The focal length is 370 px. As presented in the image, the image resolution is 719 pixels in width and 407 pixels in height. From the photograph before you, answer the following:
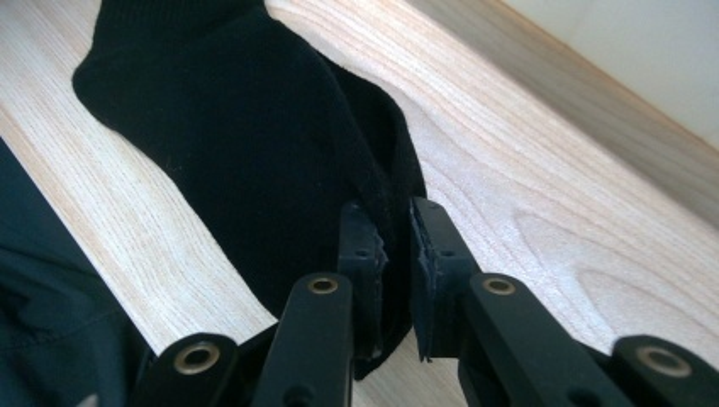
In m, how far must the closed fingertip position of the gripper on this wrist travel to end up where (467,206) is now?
0.042

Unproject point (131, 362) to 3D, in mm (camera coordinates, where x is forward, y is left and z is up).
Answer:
(224, 139, -97)

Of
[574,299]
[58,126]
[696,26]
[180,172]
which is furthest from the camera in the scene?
[58,126]

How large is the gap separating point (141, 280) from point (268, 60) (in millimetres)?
104

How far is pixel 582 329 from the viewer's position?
124mm

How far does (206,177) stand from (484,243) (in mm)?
110

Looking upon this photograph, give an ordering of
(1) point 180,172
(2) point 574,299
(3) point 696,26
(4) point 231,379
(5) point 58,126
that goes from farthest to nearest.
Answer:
(5) point 58,126
(1) point 180,172
(2) point 574,299
(3) point 696,26
(4) point 231,379

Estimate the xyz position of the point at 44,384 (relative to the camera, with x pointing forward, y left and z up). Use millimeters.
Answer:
(215, 184, -106)

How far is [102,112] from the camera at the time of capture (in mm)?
168

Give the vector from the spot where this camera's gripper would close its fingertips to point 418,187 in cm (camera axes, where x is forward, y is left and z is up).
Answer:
(0.4, -1.0, 1.1)

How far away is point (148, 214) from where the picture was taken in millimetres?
155

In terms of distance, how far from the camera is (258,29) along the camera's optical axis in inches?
6.39

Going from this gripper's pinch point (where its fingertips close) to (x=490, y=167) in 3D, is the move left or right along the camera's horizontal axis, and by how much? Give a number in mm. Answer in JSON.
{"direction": "right", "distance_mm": 42}

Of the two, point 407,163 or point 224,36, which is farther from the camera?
point 224,36

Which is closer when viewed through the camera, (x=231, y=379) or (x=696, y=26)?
(x=231, y=379)

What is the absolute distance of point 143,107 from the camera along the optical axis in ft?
0.539

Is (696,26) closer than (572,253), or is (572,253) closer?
(696,26)

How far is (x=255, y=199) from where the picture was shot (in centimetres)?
13.3

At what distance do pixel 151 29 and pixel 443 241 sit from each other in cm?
17.4

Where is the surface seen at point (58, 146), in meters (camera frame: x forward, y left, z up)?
(0.170, 0.140, 0.026)

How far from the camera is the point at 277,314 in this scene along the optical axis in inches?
4.87

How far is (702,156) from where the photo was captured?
13.2 cm

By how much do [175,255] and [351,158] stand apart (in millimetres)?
90

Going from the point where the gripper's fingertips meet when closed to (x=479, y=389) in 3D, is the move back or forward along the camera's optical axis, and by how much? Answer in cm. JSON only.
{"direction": "back", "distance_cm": 4.9}

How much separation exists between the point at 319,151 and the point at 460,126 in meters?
0.059

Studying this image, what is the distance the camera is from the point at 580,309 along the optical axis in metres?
0.126
